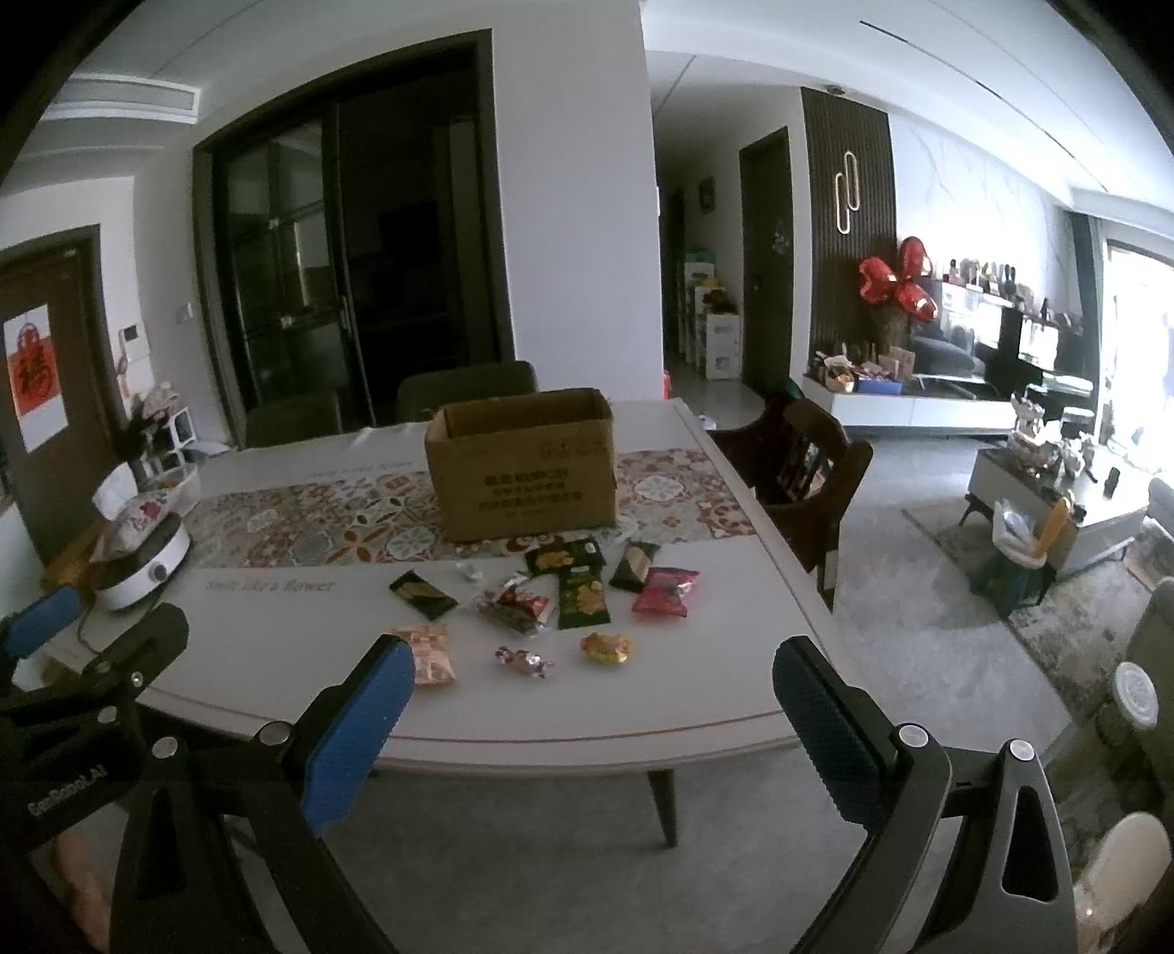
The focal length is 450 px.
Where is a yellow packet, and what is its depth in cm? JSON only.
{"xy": [607, 648], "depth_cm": 39.5}
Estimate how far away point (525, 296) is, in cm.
157.9
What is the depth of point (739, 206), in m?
3.033
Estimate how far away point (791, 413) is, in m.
0.856
